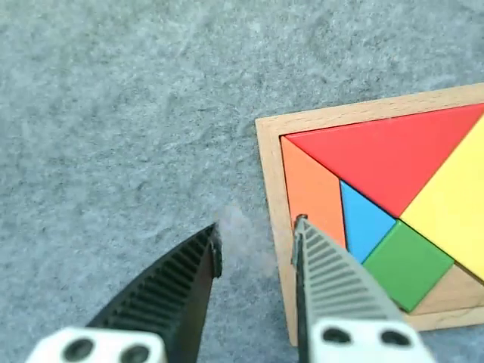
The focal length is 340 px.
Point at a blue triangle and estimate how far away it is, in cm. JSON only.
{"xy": [367, 222], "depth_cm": 16.7}
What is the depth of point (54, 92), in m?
0.171
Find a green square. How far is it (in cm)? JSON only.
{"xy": [405, 264], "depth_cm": 17.0}
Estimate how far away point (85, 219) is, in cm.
18.0
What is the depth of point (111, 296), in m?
0.186
